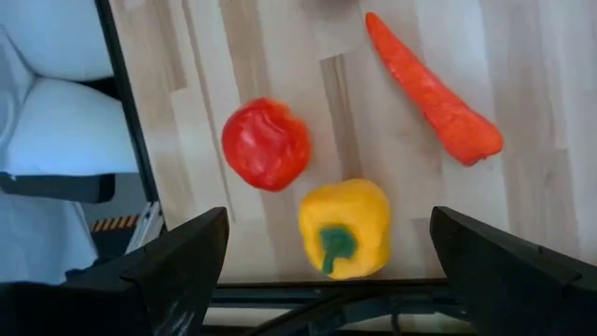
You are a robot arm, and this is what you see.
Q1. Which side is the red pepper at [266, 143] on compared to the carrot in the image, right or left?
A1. left

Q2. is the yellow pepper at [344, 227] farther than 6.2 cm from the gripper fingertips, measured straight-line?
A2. yep

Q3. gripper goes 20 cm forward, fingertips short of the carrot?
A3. nope

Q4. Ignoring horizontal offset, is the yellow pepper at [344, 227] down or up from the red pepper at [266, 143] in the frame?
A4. down

